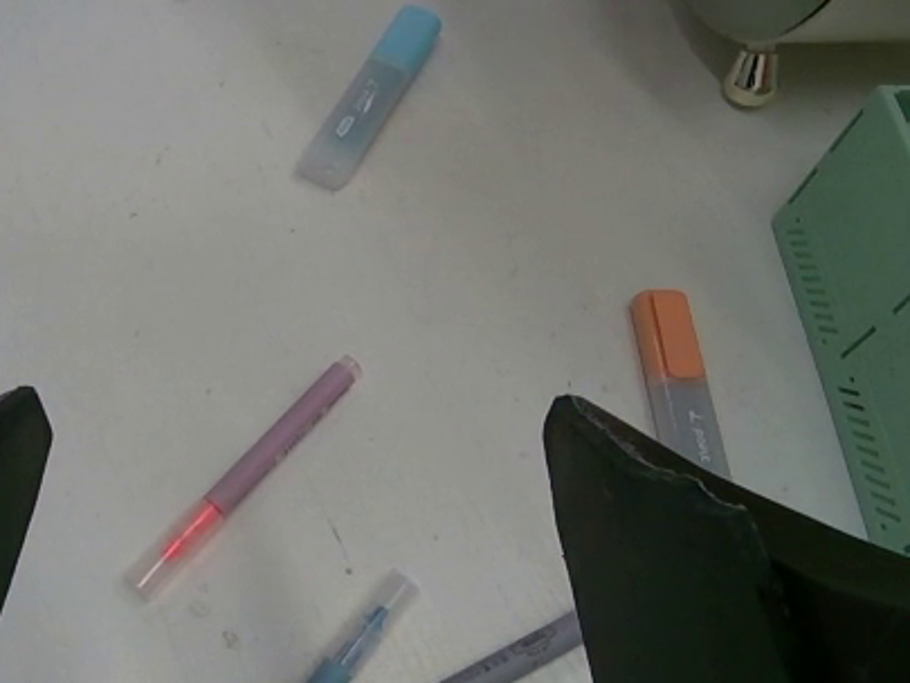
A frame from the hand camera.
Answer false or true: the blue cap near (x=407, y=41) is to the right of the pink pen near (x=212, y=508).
true
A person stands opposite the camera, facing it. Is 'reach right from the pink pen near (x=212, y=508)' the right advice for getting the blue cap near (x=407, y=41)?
no
